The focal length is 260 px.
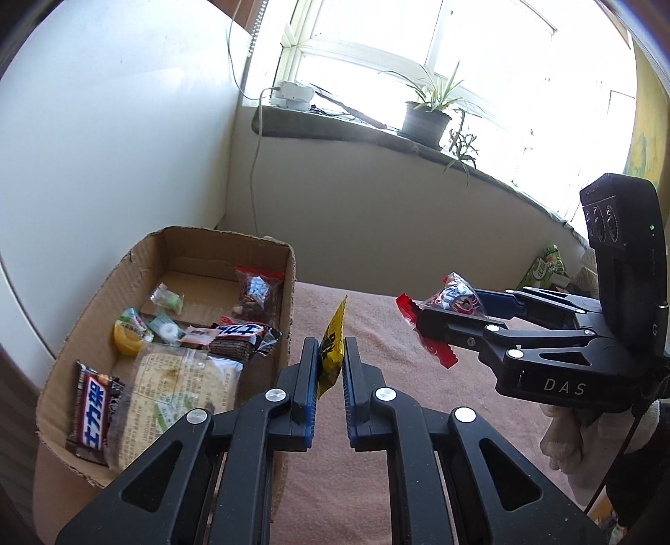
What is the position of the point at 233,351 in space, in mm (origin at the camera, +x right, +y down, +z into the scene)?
(-75, 56, 184)

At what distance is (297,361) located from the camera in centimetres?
23.3

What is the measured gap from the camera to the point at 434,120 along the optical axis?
567mm

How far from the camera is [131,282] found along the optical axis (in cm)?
20.3

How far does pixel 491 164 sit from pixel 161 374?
1835 millimetres

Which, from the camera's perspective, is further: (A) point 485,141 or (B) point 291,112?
(A) point 485,141

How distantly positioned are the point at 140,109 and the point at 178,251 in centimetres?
18.8

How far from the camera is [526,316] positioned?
15.1cm

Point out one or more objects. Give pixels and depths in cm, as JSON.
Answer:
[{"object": "open cardboard box", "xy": [289, 294], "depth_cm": 22.7}]

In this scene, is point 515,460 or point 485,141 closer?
point 515,460

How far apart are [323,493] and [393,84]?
154.7 cm

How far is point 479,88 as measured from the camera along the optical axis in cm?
102.7

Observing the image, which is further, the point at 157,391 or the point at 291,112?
the point at 291,112

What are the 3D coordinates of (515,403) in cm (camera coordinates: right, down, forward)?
(23.3, 15.7, 23.3)

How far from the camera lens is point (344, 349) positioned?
105mm

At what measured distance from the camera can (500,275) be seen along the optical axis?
86.6 cm

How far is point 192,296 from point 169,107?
0.27 m

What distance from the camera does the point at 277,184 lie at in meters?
0.64
